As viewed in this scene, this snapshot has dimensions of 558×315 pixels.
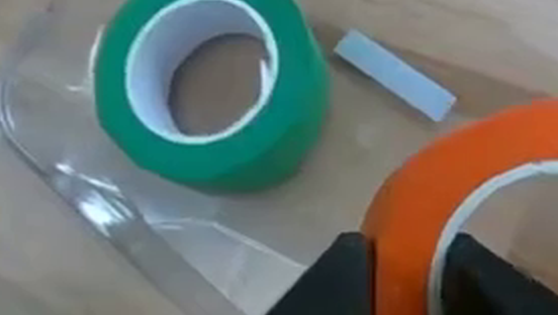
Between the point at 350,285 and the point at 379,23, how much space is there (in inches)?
5.11

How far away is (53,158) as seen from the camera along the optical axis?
216 millimetres

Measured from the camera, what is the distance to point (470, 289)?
0.083 metres

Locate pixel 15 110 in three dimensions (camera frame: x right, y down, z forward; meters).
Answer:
(-0.085, -0.016, 0.223)

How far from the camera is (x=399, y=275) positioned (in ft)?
0.325

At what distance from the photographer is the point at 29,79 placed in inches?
8.84

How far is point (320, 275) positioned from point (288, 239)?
0.103 metres

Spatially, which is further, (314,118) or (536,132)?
(314,118)

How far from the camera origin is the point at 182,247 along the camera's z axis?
19.9 centimetres

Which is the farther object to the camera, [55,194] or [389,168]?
[55,194]

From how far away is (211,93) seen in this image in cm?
20.6

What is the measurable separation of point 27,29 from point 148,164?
0.277 feet

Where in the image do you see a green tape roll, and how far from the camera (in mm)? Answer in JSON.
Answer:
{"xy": [213, 75], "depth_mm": 207}

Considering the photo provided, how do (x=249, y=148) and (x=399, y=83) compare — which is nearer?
(x=249, y=148)

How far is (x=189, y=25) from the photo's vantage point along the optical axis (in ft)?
0.638

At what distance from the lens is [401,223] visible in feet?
0.332

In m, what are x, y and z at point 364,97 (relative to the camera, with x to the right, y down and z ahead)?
(0.026, -0.018, 0.194)

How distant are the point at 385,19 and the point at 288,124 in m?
0.053
